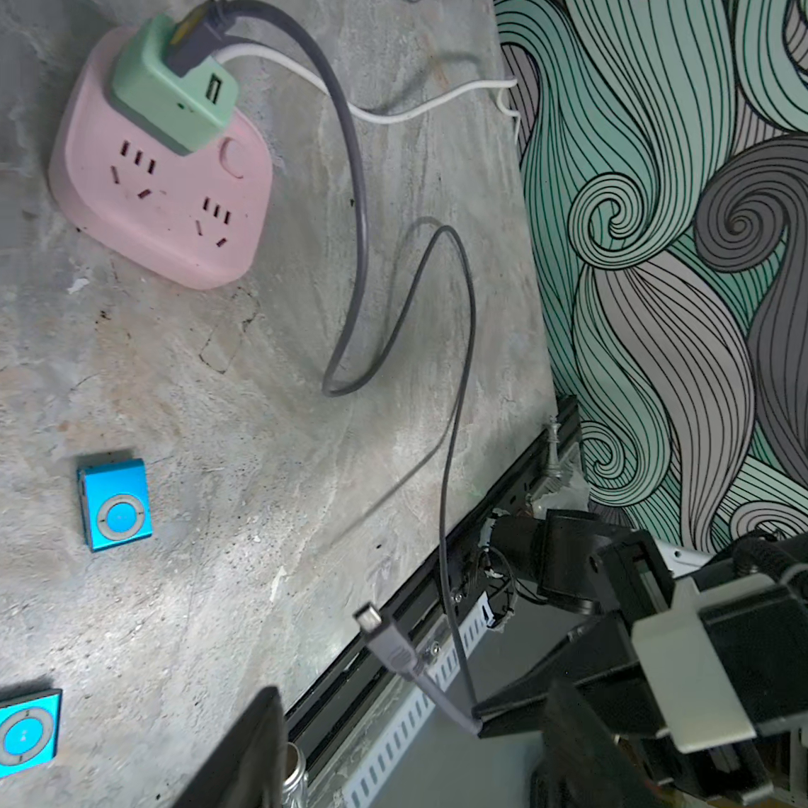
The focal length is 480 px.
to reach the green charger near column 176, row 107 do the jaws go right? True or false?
False

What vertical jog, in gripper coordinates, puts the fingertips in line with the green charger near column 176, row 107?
11.3 cm up

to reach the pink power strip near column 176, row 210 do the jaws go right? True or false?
False

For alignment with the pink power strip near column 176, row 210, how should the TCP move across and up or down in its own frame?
12.4 cm left, 7.2 cm up

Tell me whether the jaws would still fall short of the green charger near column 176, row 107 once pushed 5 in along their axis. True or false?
True

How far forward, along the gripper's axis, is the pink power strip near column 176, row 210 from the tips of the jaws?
Approximately 20.7 cm

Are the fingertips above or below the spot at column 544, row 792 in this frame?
Above

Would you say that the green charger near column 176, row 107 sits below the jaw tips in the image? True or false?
False

